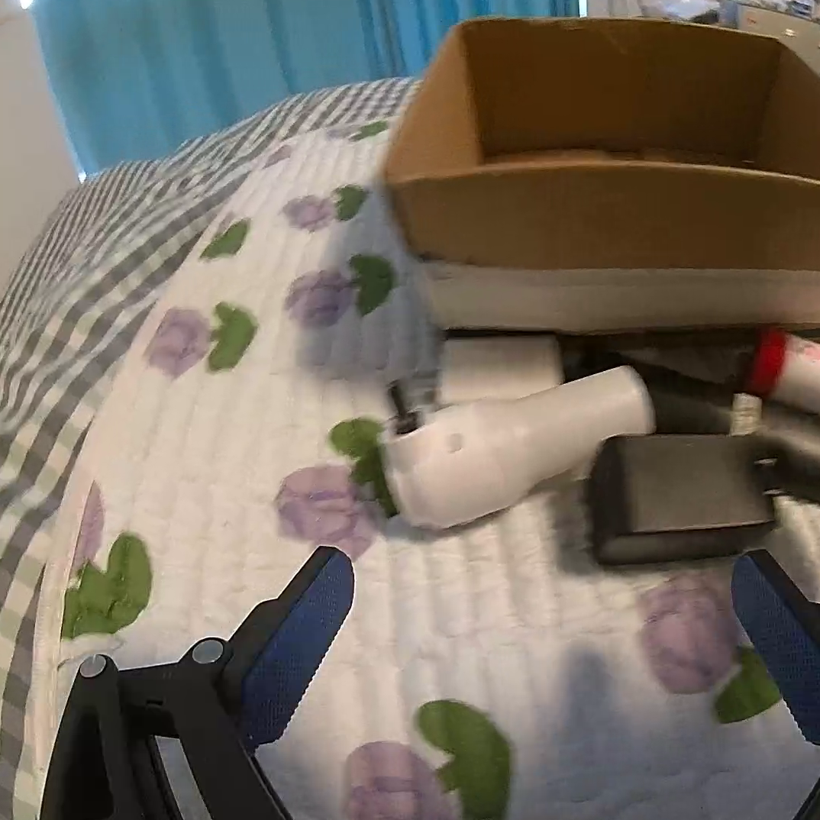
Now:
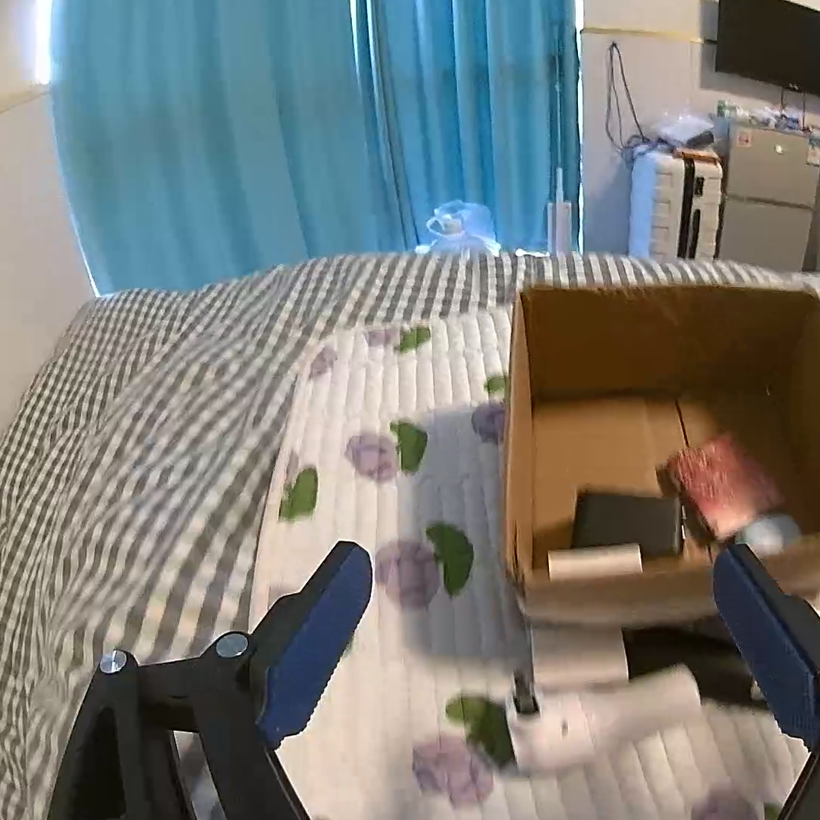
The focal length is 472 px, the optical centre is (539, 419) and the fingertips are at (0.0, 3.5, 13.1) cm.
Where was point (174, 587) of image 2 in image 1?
[76, 305]
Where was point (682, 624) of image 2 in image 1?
[638, 342]
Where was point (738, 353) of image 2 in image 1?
[702, 98]
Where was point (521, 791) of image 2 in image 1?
[409, 551]
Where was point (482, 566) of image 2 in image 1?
[403, 289]
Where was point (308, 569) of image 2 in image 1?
[217, 294]
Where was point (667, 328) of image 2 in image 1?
[616, 59]
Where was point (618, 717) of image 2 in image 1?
[532, 428]
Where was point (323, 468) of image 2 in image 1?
[257, 221]
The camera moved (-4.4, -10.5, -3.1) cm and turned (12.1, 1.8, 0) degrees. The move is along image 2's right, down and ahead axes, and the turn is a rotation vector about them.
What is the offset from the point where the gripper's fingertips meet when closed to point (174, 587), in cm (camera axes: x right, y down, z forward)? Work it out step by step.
Match in image 1: (76, 305)
Lens distortion: too large to triangulate
Estimated depth ≈ 16.4 cm
Right of the camera ≈ -17.5 cm
Down from the camera ≈ 8.0 cm
From the fingertips = (right, down, depth) - fingertips = (-17.5, 8.0, 16.4) - (0.0, 3.5, 13.1) = (-17.5, 4.5, 3.3) cm
Would closing now pinch that exact spot? no
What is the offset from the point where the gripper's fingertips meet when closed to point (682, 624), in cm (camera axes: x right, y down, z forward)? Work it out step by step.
Match in image 1: (638, 342)
Lens distortion: too large to triangulate
Estimated depth ≈ 25.1 cm
Right of the camera ≈ 8.5 cm
Down from the camera ≈ 12.1 cm
From the fingertips = (right, down, depth) - fingertips = (8.5, 12.1, 25.1) - (0.0, 3.5, 13.1) = (8.5, 8.6, 12.0) cm
Would closing now pinch that exact spot? no
